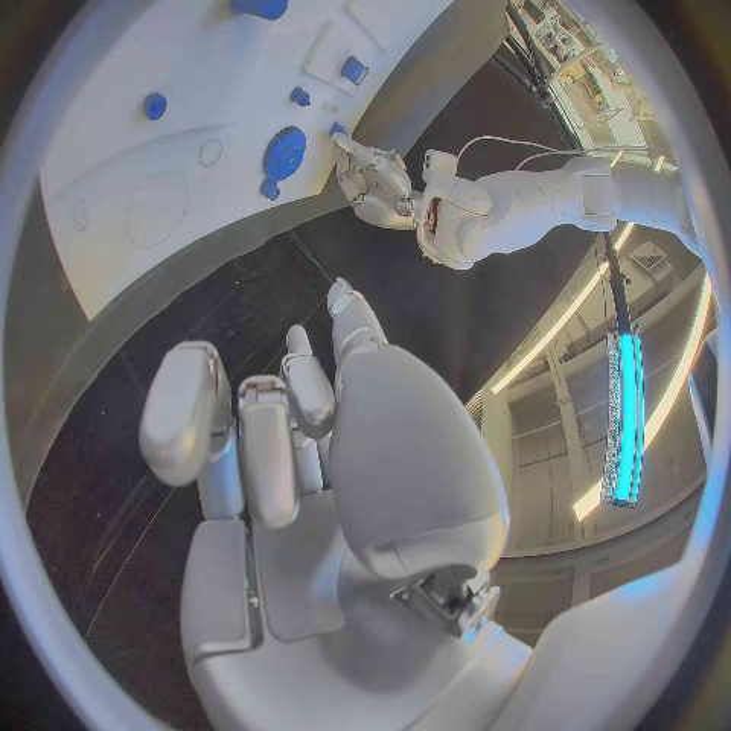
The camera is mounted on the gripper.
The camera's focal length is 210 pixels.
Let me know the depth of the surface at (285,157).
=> 185 mm
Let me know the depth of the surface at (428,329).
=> 1106 mm
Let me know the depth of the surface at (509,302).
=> 957 mm
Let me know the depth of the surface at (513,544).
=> 1752 mm
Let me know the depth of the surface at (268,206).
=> 262 mm
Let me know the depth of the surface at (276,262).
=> 766 mm
